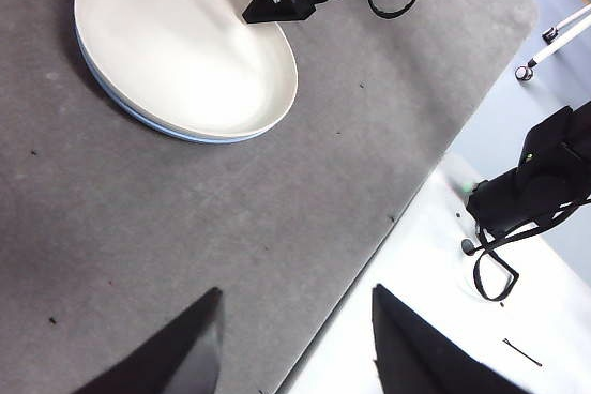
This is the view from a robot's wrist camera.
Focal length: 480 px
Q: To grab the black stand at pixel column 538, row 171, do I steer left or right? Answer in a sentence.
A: With respect to the fingers, the black stand at pixel column 538, row 171 is located on the right.
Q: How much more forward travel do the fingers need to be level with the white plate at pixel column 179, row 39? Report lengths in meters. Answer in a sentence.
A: Only counting the approach direction, the white plate at pixel column 179, row 39 is forward of the fingertip plane by 0.373 m.
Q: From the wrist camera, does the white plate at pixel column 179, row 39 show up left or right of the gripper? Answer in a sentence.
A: Relative to the end effector, the white plate at pixel column 179, row 39 falls on the left.
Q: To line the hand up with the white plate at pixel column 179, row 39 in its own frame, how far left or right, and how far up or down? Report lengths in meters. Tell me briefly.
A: The gripper should go 0.114 m left and 0.038 m up.
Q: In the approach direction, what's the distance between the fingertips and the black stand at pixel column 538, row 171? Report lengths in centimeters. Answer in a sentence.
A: The along-axis distance from the fingertips to the black stand at pixel column 538, row 171 works out to 33.1 cm.
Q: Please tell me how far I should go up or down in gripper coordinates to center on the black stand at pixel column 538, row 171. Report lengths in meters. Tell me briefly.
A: It's 0.080 m down.
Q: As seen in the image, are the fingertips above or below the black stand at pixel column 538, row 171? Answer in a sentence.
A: The fingertips appear below the black stand at pixel column 538, row 171 in the image.
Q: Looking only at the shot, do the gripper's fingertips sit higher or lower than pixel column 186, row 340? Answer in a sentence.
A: The gripper's fingertips are higher in the shot.
